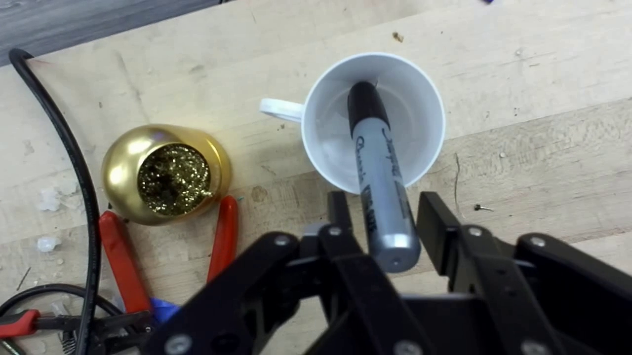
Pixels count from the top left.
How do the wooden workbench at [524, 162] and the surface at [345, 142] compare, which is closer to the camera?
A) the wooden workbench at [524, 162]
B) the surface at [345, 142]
B) the surface at [345, 142]

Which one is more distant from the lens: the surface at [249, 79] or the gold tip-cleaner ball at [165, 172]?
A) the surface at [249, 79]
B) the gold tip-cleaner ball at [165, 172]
A) the surface at [249, 79]

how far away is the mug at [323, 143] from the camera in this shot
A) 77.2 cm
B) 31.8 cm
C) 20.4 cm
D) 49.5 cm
C) 20.4 cm

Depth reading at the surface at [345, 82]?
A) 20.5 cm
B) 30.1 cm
A) 20.5 cm

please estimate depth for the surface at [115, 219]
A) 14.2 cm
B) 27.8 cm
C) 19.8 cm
B) 27.8 cm

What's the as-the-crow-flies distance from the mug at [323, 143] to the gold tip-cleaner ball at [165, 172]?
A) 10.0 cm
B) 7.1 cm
A) 10.0 cm

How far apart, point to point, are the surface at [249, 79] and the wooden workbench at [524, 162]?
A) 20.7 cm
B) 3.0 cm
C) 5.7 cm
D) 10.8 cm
A) 20.7 cm

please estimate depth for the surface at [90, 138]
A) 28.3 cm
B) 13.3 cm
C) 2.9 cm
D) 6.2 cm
A) 28.3 cm

